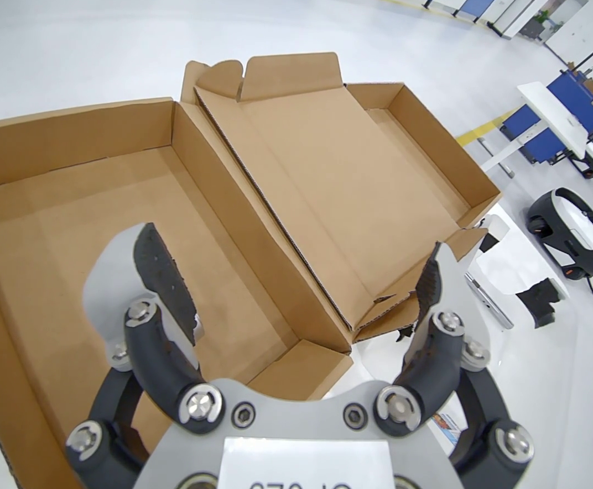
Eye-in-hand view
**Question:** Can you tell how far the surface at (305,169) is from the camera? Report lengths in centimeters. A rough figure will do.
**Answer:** 33 centimeters

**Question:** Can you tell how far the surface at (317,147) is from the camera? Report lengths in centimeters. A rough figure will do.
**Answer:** 35 centimeters

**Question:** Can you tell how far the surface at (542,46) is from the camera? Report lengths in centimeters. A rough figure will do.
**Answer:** 547 centimeters

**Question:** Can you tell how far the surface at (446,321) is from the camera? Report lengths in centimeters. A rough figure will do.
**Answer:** 8 centimeters

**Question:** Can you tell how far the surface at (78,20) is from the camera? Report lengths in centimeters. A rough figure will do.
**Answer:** 121 centimeters

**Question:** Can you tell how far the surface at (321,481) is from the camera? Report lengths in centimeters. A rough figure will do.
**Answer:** 5 centimeters

